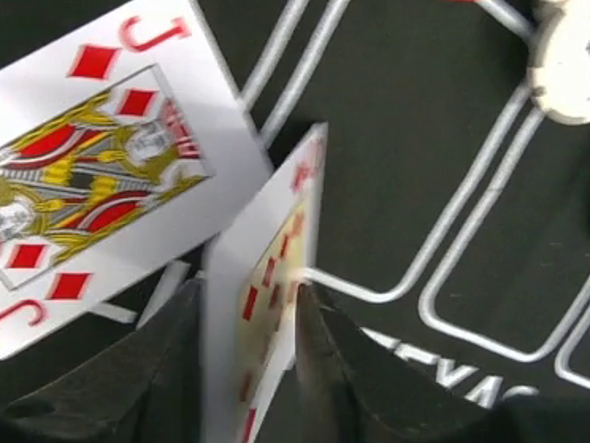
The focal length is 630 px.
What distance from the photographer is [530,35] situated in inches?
7.27

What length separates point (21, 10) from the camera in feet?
0.428

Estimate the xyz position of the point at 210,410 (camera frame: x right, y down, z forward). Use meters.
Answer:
(-0.017, 0.038, 0.125)

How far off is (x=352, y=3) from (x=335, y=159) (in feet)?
0.136

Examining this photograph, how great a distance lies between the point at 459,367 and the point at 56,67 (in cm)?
16.8

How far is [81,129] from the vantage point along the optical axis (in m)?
0.145

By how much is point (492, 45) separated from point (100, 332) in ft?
0.447

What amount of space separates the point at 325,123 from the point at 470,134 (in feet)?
0.160

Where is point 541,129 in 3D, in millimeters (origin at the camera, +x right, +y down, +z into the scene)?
(78, -29, 200)

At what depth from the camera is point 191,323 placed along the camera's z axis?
0.117 m

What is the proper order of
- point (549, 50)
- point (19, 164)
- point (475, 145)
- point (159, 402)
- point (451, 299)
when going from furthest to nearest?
point (451, 299) → point (475, 145) → point (549, 50) → point (19, 164) → point (159, 402)

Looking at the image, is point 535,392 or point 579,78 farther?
point 535,392

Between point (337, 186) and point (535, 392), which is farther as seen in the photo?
point (535, 392)

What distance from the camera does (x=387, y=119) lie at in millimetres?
177

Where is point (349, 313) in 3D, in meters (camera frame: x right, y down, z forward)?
(0.017, 0.029, 0.198)

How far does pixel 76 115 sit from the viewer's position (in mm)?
143

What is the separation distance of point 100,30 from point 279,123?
0.051m

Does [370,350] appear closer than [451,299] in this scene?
Yes

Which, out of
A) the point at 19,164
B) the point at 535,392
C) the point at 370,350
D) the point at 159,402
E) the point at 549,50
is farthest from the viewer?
the point at 535,392

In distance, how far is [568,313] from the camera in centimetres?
24.0

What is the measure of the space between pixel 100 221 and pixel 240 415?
5.9cm

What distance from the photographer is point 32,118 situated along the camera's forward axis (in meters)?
0.140

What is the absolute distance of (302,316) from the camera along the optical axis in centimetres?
12.7
